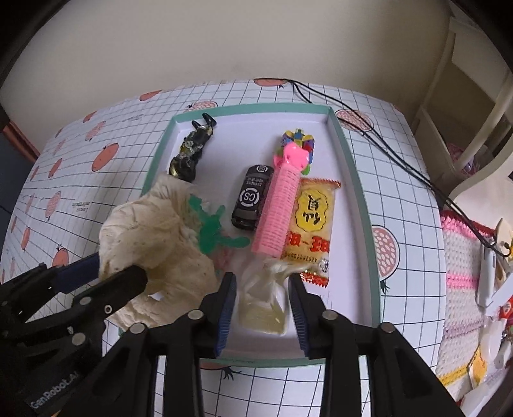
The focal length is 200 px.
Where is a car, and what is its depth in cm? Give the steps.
Location: (252, 200)
Endpoints: (239, 192), (263, 200)
Apparent span = √((263 - 239)² + (200 - 192)²) = 25 px
Actual span ≈ 2.3 cm
Depth = focal length × actual span / apparent span = 200 × 2.3 / 25 = 18.4 cm
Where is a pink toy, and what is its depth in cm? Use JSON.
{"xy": [279, 208], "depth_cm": 15.9}
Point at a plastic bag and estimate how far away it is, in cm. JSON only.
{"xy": [263, 308], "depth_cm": 11.9}
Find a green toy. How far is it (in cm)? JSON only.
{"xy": [210, 231], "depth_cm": 16.3}
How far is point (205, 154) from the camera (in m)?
0.238
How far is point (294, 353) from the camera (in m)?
0.143
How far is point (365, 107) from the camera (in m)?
0.273
